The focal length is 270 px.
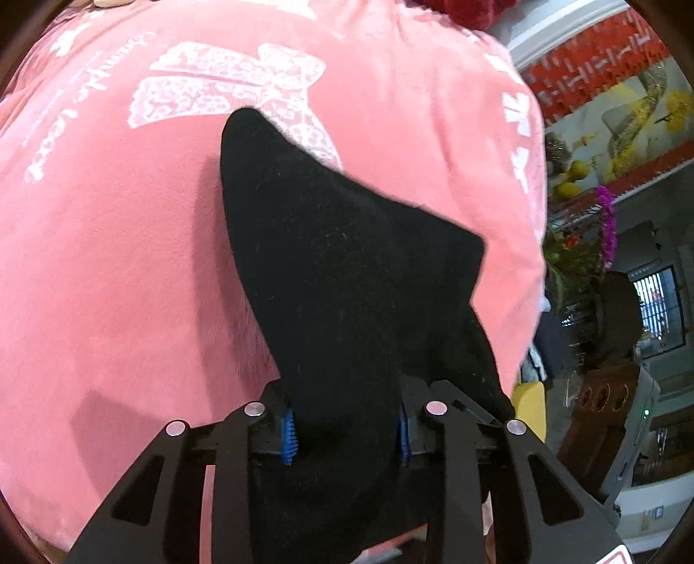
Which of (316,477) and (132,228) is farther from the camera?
(132,228)

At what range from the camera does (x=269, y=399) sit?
0.086 m

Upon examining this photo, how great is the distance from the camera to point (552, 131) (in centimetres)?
72.9

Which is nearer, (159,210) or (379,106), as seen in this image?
(159,210)

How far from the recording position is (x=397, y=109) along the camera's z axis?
0.379m

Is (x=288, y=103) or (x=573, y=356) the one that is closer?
(x=288, y=103)

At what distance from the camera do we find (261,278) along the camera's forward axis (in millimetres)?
109

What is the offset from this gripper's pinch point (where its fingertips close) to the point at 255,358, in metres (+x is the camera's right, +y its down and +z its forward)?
(-0.058, 0.008, 0.027)

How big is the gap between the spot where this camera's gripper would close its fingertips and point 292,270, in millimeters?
53

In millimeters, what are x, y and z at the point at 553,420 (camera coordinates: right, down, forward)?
(1714, 1094, 1549)

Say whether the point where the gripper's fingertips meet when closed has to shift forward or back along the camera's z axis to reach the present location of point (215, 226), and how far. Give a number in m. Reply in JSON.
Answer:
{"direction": "forward", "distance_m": 0.028}

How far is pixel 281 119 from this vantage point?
21.0 cm

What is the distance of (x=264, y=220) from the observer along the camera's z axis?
119mm

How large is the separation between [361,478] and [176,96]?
0.299 m

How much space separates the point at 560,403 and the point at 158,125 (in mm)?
2718

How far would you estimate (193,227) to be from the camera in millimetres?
151

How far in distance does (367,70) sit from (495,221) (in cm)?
36.3

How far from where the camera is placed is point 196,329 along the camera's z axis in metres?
0.142

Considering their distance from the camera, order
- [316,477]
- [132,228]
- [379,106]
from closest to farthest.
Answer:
[316,477] < [132,228] < [379,106]

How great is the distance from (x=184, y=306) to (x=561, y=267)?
176.5 centimetres

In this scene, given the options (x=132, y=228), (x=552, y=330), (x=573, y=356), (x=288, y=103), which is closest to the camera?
(x=132, y=228)

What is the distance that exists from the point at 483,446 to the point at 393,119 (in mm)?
426

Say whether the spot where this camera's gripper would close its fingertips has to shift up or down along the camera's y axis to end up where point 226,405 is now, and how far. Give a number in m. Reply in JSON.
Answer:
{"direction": "down", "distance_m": 0.037}

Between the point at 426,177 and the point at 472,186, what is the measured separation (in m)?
0.115

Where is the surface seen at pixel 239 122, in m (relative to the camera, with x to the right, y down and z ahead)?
(-0.076, -0.117, 0.149)

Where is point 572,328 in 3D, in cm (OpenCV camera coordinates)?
(224.4, 38.5, 196.2)

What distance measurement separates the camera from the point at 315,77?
10.39 inches
